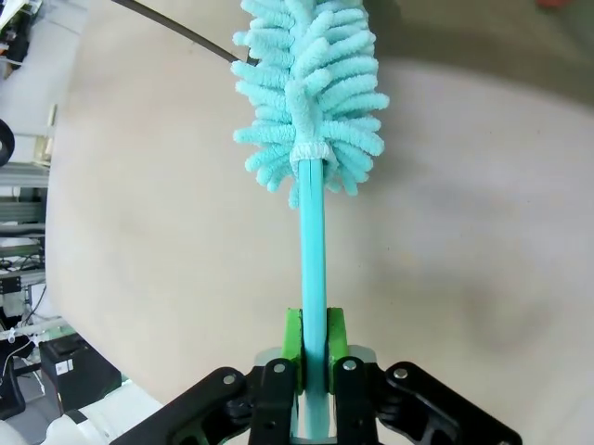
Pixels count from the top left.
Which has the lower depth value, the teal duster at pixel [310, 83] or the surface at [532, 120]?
the teal duster at pixel [310, 83]

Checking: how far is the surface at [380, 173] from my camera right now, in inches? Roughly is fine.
9 inches

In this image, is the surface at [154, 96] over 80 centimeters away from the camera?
no

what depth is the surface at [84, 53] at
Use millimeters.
471 millimeters

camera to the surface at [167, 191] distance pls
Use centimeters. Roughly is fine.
36 centimeters

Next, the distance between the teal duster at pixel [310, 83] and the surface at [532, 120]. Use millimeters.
163 millimeters

